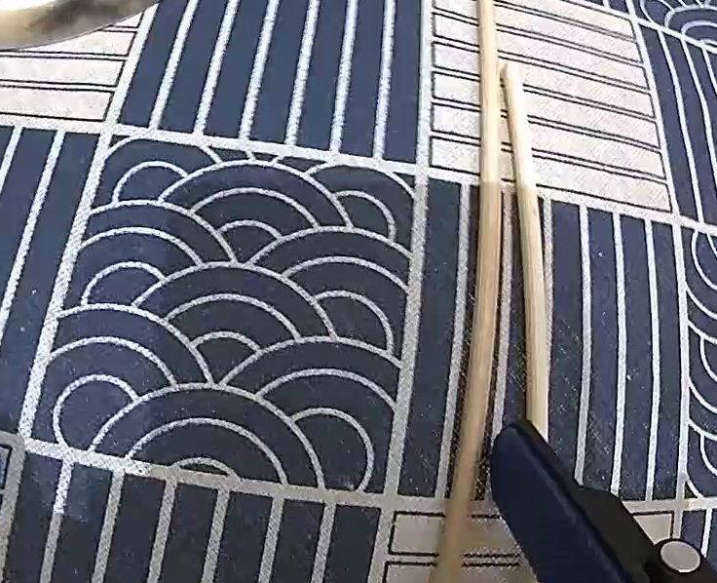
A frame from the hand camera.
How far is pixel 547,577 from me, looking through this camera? About 9.1 cm
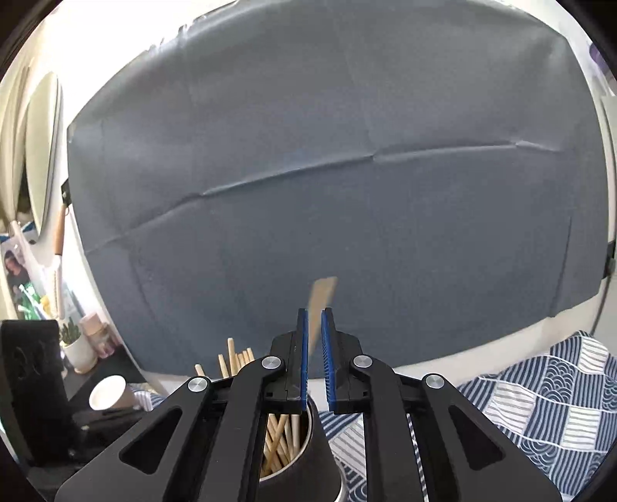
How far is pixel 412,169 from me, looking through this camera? About 23.1 cm
